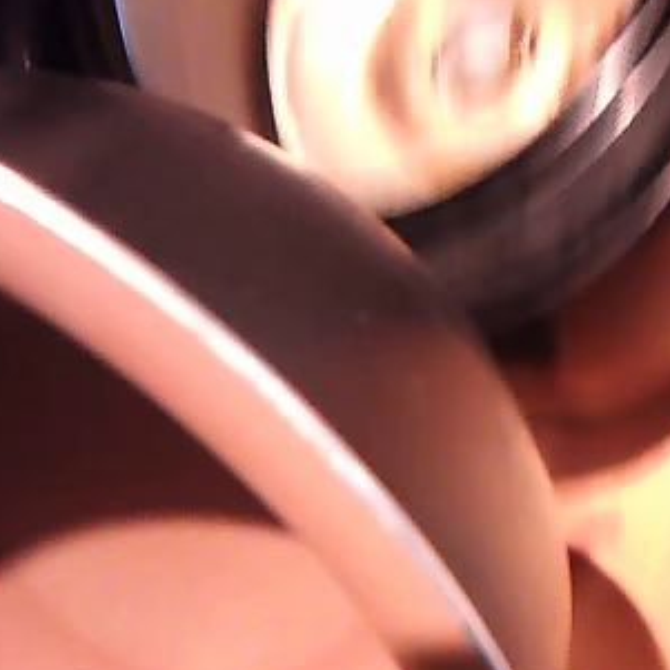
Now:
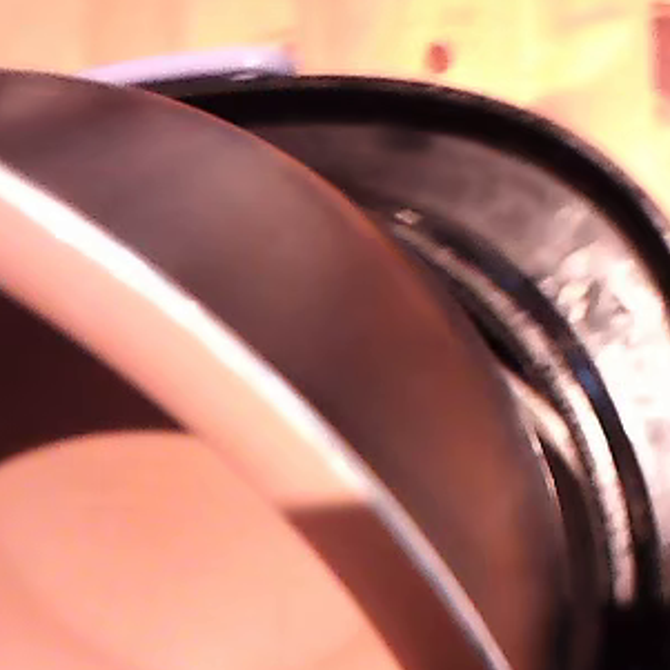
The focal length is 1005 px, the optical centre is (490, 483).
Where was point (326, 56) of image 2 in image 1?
out of view
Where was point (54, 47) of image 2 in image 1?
out of view
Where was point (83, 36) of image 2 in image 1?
out of view
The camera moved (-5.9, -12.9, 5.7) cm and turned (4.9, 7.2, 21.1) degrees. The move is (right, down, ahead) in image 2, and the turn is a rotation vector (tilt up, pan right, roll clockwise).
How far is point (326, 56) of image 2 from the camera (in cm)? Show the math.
Match in image 1: out of view, so can't triangulate
Estimated depth ≈ 40.4 cm
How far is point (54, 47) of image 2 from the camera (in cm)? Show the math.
Match in image 1: out of view, so can't triangulate
Estimated depth ≈ 43.1 cm
